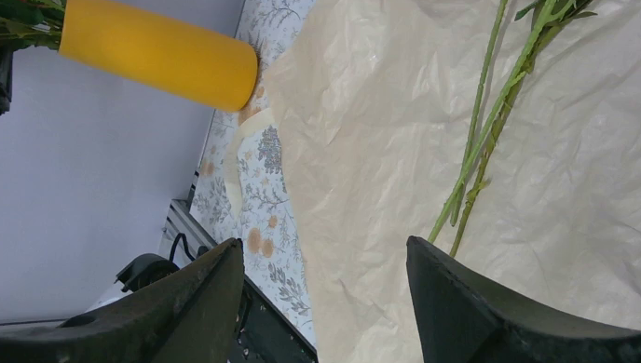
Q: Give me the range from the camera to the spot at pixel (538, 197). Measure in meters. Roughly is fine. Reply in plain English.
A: The spot at pixel (538, 197) lies at roughly 0.31 m from the camera.
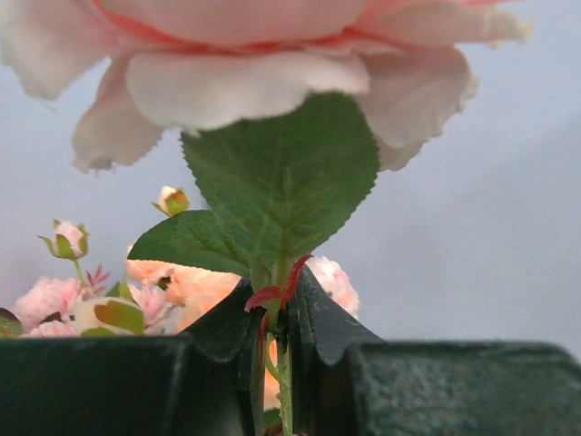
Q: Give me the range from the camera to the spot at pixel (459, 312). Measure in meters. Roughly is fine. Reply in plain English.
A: The spot at pixel (459, 312) lies at roughly 0.75 m from the camera.
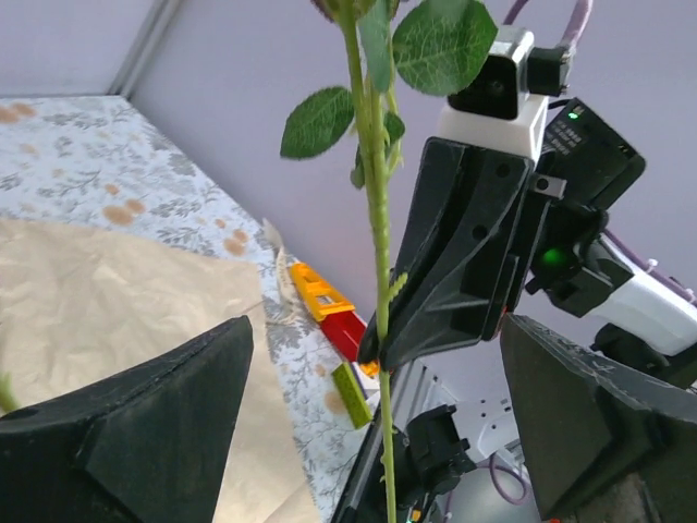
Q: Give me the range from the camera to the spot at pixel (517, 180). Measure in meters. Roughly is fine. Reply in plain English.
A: The spot at pixel (517, 180) lies at roughly 0.22 m from the camera.
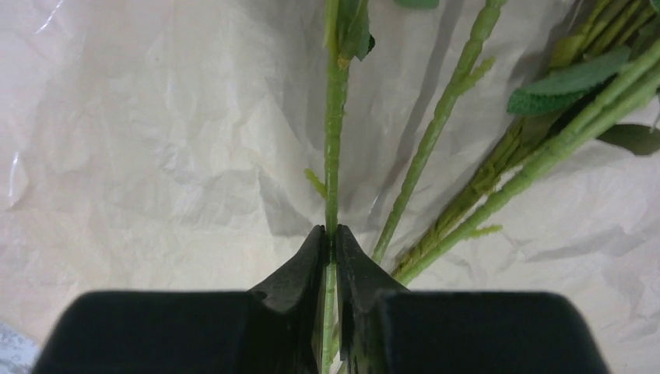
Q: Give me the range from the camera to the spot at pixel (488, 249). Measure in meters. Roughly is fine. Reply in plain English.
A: The spot at pixel (488, 249) lies at roughly 0.15 m from the camera.
